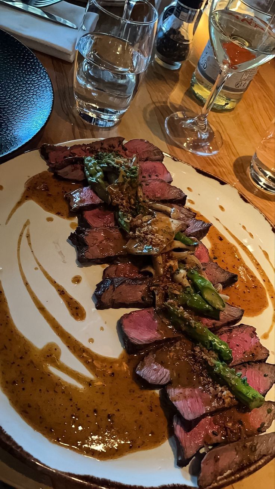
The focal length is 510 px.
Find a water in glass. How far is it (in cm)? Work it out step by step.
Position in the image: (105, 77)
Edges: (104, 125), (107, 34)
Span in pixels = √((107 − 104)² + (125 − 34)²) = 91 px
Actual span ≈ 9.0 cm
Depth = focal length × actual span / span in pixels = 510 × 9.0 / 91 = 50.4 cm
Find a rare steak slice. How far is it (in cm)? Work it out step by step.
Position in the image: (184, 379)
Edges: (149, 352), (223, 408)
Span in pixels = √((223 − 149)² + (408 − 352)²) = 93 px
Actual span ≈ 6.9 cm
Depth = focal length × actual span / span in pixels = 510 × 6.9 / 93 = 37.8 cm
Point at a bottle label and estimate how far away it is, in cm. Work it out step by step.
Position in the image: (213, 71)
Edges: (199, 59), (247, 86)
Span in pixels = √((247 − 199)² + (86 − 59)²) = 55 px
Actual span ≈ 6.2 cm
Depth = focal length × actual span / span in pixels = 510 × 6.2 / 55 = 57.5 cm
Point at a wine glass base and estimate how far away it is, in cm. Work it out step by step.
Position in the image: (193, 134)
Edges: (166, 118), (219, 149)
Span in pixels = √((219 − 166)² + (149 − 118)²) = 61 px
Actual span ≈ 6.9 cm
Depth = focal length × actual span / span in pixels = 510 × 6.9 / 61 = 57.7 cm
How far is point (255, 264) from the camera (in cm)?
47.0
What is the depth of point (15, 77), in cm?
47.2
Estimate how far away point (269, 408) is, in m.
0.381
